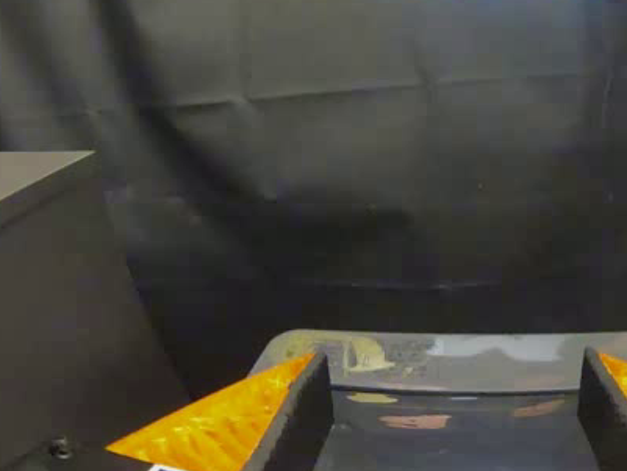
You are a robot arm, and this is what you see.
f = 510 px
The depth of the spot at pixel (386, 193) is 83.5 centimeters.
The depth of the black cloth wall near (452, 172) is 79.8 centimeters.
The depth of the spot at pixel (158, 127) is 88.5 centimeters.
The depth of the spot at pixel (496, 327) is 90.3 centimeters.
